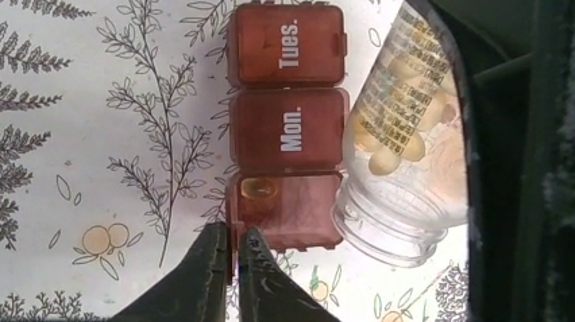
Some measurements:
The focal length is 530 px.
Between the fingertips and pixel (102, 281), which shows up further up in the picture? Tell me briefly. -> In the picture, the fingertips appear further up.
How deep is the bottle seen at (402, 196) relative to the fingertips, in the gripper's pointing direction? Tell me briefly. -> Around 0.3 inches to go.
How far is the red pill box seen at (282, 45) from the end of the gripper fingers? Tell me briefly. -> 2.6 inches.
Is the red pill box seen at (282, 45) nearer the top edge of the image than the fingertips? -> Yes.
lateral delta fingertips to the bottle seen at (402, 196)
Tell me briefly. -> Maybe 1.9 inches right.
